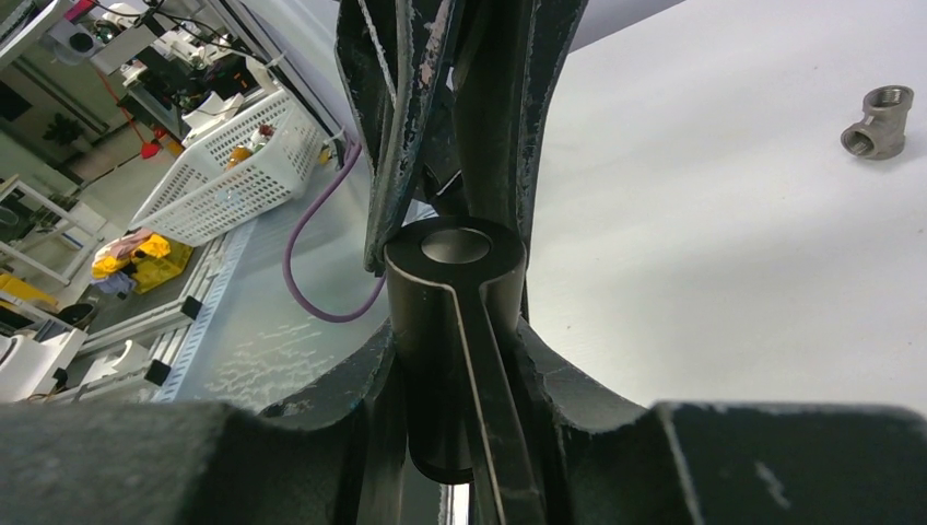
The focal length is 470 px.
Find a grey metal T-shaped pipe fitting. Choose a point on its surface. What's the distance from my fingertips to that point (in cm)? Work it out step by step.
Where the fingertips would meet: pixel (456, 317), depth ≈ 15.0 cm
Grey metal T-shaped pipe fitting: pixel (878, 120), depth ≈ 32.0 cm
Forward = object depth - fingertip depth = 32.0 - 15.0 = 17.0 cm
Right of the fingertips ≈ 28.7 cm
Down from the fingertips ≈ -11.5 cm
Total distance = √(forward² + right² + down²) = √(17.0² + 28.7² + (-11.5)²) = 35.3 cm
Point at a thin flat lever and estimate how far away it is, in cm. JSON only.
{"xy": [432, 350], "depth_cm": 9.5}
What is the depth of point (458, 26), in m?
0.095
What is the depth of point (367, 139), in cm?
12.8
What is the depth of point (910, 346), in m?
0.266
